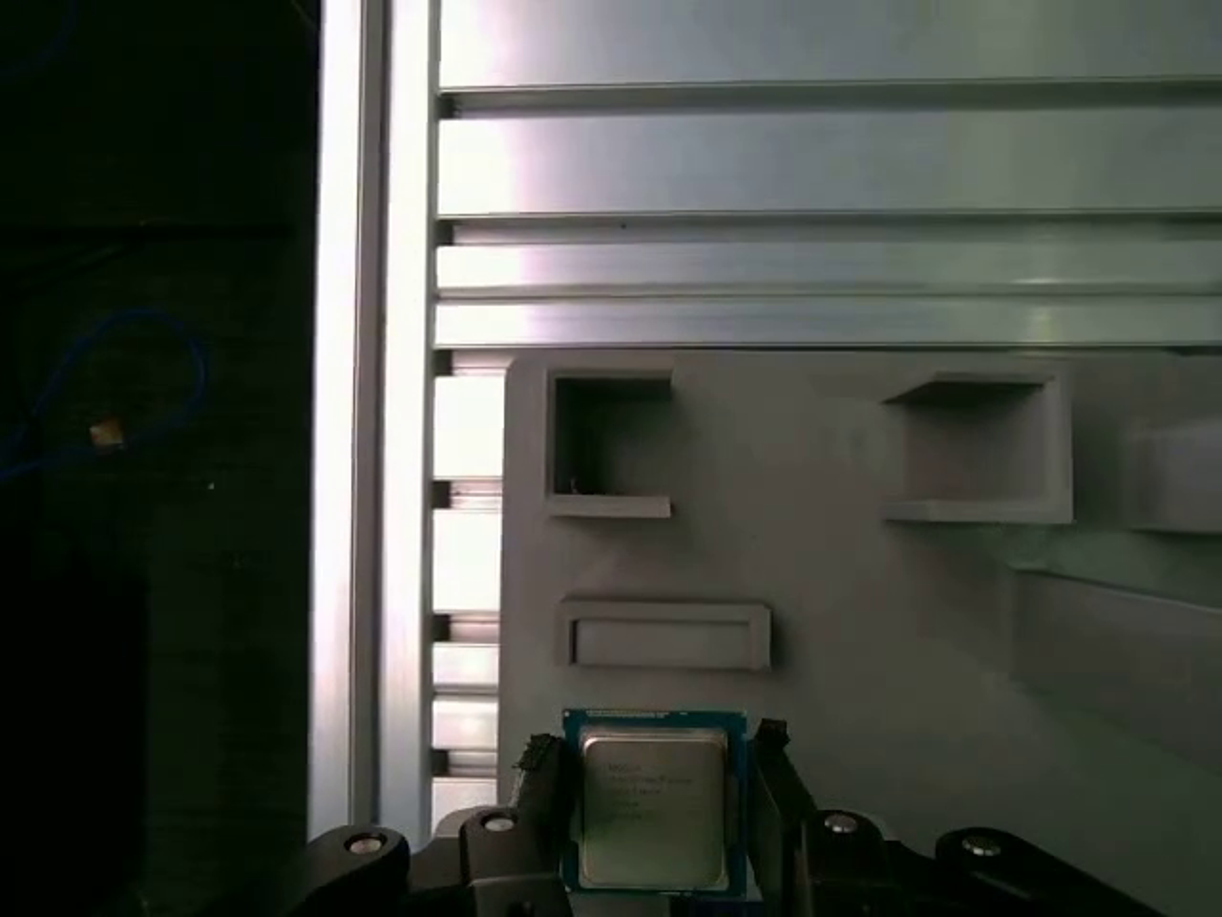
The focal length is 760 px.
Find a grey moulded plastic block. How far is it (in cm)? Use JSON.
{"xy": [1173, 463], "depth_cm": 19.6}
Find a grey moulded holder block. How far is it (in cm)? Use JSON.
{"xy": [982, 447], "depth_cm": 20.7}
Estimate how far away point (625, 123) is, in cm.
23.0
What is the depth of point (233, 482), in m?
1.115
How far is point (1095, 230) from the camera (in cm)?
22.3
